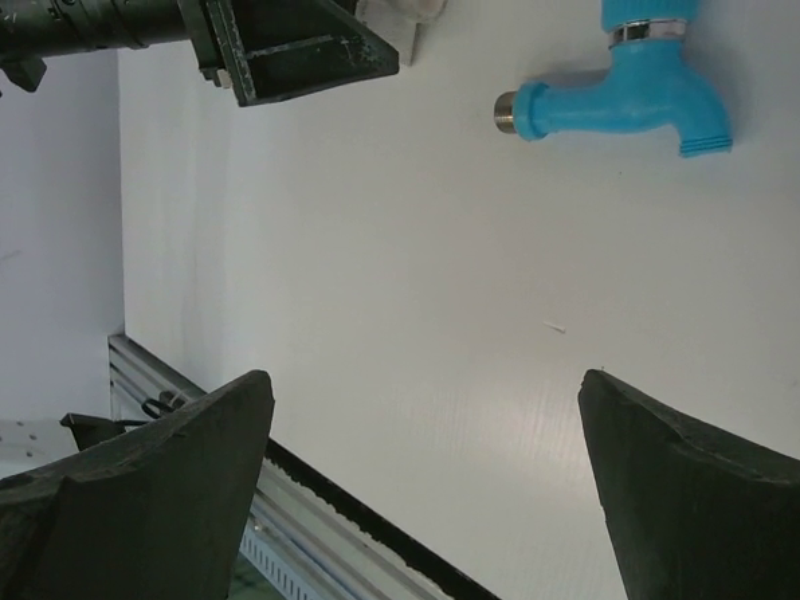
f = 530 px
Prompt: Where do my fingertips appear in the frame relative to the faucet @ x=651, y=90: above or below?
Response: below

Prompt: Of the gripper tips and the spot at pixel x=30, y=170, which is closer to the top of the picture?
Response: the spot at pixel x=30, y=170

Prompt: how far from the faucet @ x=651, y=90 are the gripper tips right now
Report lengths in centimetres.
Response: 15.8 centimetres

